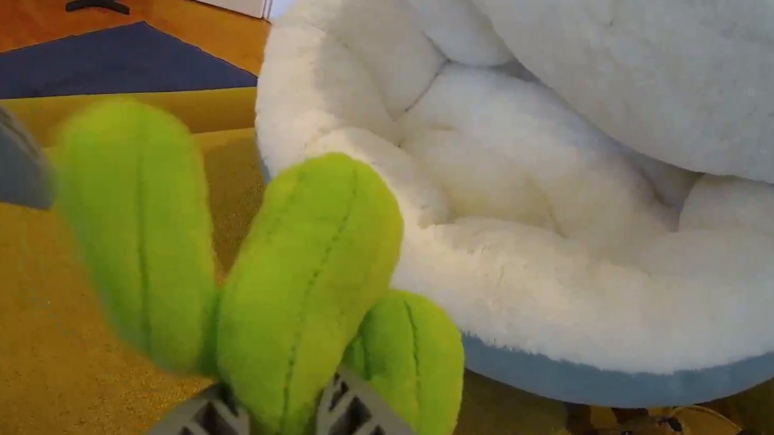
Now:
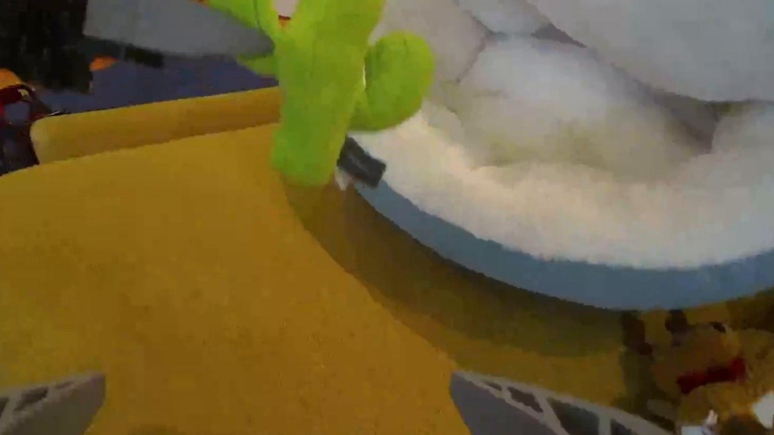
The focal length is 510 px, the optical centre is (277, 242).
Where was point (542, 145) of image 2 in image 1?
[496, 195]
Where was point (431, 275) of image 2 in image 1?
hidden
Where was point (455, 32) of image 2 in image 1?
[411, 56]
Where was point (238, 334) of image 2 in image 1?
[128, 407]
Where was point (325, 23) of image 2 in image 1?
moved
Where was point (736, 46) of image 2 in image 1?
[738, 119]
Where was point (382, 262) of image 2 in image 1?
hidden
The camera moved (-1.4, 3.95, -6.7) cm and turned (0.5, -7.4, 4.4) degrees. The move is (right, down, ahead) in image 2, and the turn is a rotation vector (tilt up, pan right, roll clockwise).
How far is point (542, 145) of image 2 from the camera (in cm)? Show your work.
In image 1: (496, 195)
Lens distortion: too large to triangulate
Estimated depth ~ 47.6 cm
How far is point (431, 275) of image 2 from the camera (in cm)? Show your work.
In image 1: hidden, so can't triangulate
Estimated depth ~ 44.5 cm
